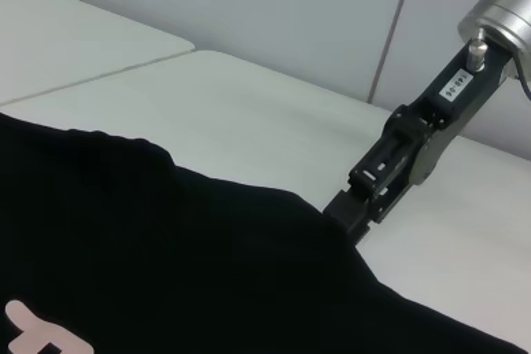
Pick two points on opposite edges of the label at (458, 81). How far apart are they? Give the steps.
Physical span ≈ 2.3 cm
Edge pixels: (444, 98), (467, 72)
Span in pixels = sqrt((467 - 444)^2 + (98 - 72)^2) = 35 px
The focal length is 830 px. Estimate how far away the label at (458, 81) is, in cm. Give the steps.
Depth = focal length * physical span / span in pixels = 830 * 2.3 / 35 = 54.5 cm
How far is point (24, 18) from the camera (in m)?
0.87
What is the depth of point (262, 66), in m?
0.93
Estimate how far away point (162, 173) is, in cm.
53.7
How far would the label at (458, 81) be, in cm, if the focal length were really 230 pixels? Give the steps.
Depth = focal length * physical span / span in pixels = 230 * 2.3 / 35 = 15.1 cm
